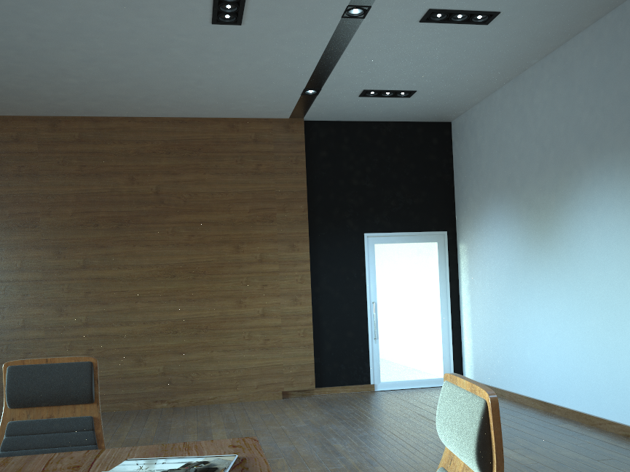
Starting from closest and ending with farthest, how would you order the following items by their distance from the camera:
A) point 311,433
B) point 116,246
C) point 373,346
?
point 311,433, point 116,246, point 373,346

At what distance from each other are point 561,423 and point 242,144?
512cm

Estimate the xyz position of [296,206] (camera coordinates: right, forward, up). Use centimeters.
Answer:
(-25, 862, 39)

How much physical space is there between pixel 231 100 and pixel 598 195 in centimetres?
423

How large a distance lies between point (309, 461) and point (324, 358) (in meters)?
3.48

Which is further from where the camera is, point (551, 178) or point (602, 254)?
point (551, 178)

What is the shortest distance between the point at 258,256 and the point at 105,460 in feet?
20.5

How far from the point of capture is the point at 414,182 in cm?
907

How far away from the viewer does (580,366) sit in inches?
244

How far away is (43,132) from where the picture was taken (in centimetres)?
812

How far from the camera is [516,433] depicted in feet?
19.1

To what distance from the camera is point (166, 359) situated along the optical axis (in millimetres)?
8113

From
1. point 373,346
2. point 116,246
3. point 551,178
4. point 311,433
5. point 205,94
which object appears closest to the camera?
point 311,433

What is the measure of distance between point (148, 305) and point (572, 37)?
222 inches

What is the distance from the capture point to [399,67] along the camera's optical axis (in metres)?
6.95

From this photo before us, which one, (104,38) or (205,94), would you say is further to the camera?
(205,94)

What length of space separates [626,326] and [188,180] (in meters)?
5.40

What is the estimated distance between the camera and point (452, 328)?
8.96 meters

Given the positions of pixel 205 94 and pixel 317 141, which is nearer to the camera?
pixel 205 94

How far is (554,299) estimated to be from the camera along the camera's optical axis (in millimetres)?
6650

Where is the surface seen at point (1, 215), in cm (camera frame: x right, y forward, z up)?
(-383, 793, 25)

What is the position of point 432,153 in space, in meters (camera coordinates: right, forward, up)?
(1.64, 9.15, 1.15)

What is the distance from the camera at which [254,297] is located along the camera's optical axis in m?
8.39
